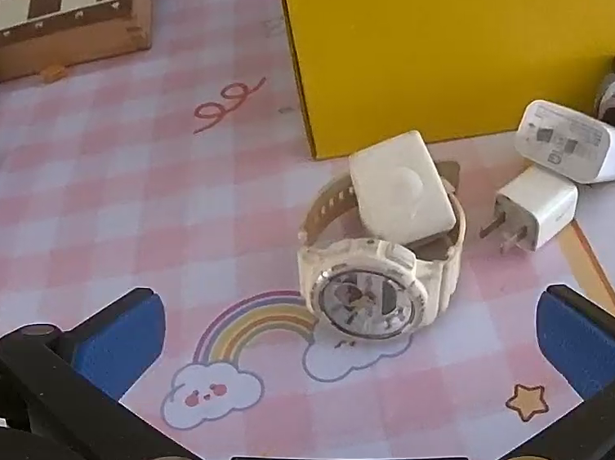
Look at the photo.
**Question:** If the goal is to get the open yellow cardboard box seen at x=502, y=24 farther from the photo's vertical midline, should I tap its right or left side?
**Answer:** Left.

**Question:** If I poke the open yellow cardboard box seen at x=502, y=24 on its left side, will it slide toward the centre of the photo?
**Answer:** No.

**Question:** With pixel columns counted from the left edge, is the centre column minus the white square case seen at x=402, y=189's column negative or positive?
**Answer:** Negative.

